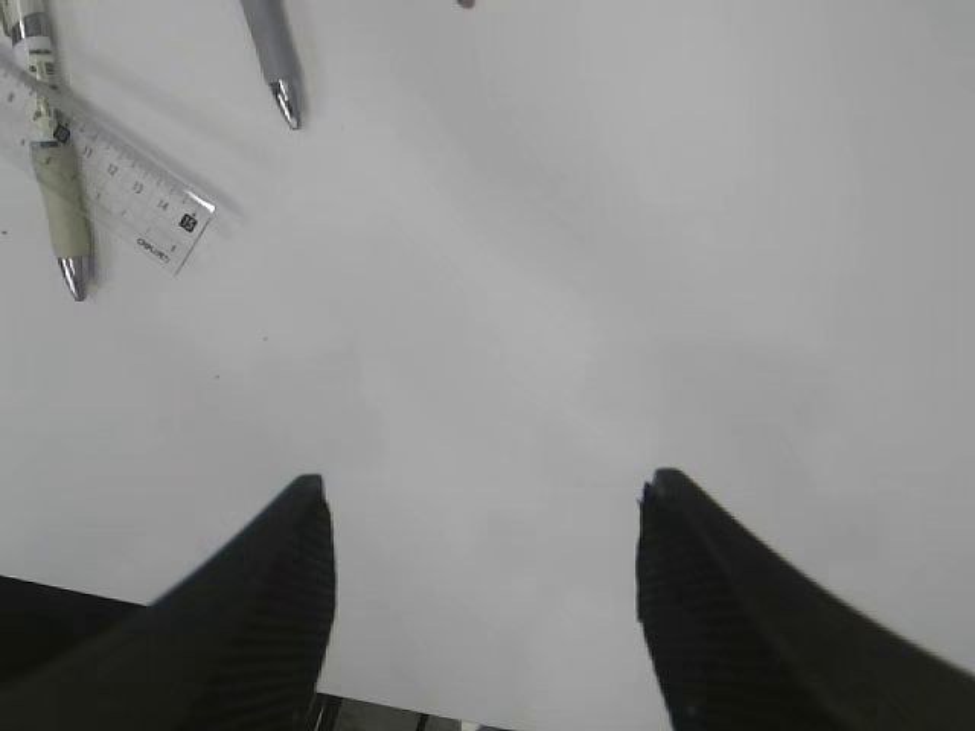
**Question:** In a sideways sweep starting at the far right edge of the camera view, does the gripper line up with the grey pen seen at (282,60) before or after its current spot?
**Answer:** After.

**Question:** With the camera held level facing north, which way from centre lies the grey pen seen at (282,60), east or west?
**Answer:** West.

